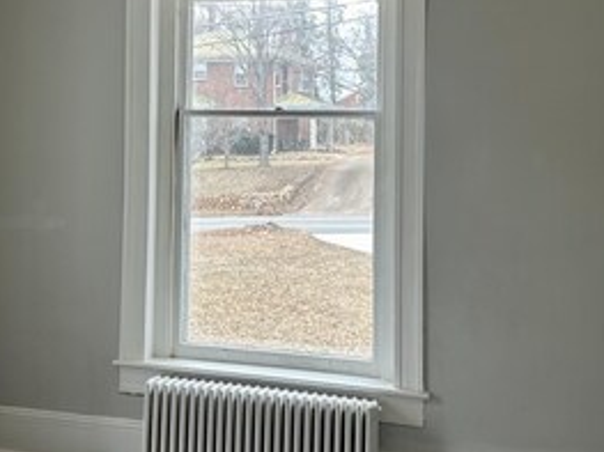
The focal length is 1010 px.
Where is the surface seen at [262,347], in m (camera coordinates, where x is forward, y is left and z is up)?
(4.61, 0.18, -0.54)

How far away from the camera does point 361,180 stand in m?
4.46

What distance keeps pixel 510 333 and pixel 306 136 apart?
1.18 m

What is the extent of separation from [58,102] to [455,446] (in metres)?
2.31

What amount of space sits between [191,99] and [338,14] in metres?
0.78

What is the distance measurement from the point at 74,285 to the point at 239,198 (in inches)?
34.8

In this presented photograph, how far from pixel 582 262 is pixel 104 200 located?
6.81 feet

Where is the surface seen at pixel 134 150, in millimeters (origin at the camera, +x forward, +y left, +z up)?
(4550, 766, 345)

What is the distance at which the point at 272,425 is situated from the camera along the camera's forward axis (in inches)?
169

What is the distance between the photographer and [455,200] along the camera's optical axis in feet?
13.9

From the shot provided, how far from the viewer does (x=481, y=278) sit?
4.23 m

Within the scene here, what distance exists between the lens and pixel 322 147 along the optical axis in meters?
4.48

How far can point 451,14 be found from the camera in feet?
13.7

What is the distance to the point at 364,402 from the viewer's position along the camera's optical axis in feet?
14.0

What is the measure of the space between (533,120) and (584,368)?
983 millimetres

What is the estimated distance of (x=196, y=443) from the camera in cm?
440

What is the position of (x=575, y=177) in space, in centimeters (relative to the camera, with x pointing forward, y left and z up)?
(410, -106, 20)

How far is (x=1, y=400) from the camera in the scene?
4815mm
